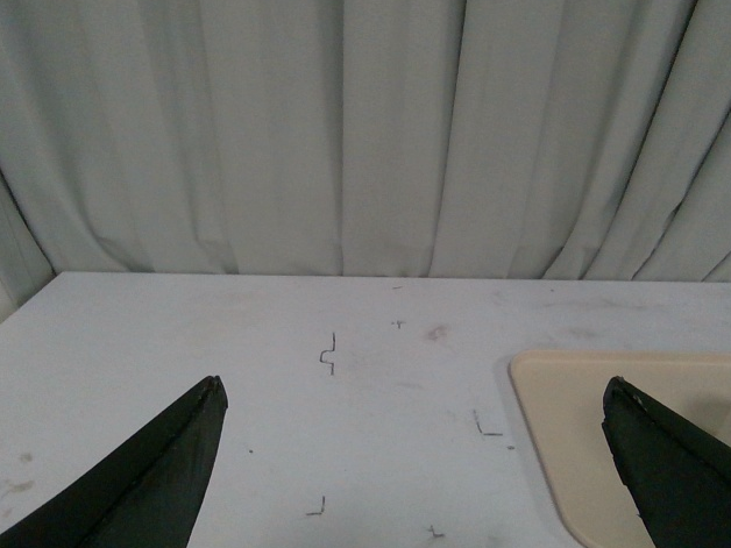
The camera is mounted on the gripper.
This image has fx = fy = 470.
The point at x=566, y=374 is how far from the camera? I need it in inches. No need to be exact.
19 inches.

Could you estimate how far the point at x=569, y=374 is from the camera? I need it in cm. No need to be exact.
48 centimeters.

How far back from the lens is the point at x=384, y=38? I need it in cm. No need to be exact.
46 centimeters.

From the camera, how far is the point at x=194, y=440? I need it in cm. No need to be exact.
8 centimeters.

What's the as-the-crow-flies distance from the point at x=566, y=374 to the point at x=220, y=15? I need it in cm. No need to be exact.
50 centimeters.

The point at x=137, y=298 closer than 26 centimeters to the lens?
No.

